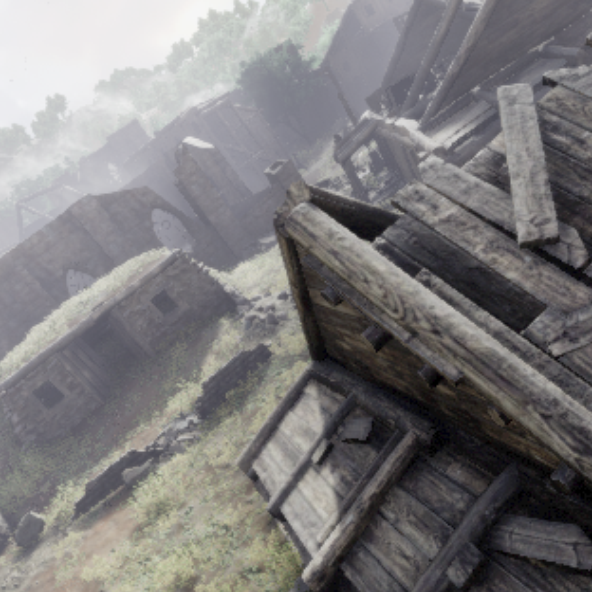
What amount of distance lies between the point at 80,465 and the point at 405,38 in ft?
82.6

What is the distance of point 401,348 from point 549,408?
214cm

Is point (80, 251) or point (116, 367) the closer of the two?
point (116, 367)

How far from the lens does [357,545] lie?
7.16 m

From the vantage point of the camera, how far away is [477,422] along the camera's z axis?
6105 millimetres

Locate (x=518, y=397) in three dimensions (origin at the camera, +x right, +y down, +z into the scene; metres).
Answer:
(1.87, 0.84, 4.87)

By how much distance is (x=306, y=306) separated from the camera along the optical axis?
9.15 m

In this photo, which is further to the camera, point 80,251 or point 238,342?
point 80,251

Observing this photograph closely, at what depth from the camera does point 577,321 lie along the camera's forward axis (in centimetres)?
532

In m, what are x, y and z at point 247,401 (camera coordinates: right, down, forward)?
(-1.50, 3.38, 19.19)

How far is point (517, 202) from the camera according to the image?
6.25 metres

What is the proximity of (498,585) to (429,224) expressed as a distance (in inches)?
148

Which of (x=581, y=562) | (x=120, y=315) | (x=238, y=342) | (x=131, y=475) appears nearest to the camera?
(x=581, y=562)

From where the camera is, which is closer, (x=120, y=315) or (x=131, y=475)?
(x=131, y=475)

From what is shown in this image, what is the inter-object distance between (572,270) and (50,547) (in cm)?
1753

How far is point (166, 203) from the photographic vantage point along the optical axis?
111ft

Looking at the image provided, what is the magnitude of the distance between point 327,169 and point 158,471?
1541 inches

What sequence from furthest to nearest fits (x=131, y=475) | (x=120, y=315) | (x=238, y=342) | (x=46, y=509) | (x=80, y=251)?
(x=80, y=251) > (x=120, y=315) > (x=238, y=342) > (x=46, y=509) > (x=131, y=475)

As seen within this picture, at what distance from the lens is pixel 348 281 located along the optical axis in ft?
20.9

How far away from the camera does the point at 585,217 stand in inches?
238

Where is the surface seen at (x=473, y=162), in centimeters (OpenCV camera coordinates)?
(200, -144, 700)

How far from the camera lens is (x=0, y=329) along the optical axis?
3025 centimetres

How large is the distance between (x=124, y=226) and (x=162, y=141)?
26.4 metres
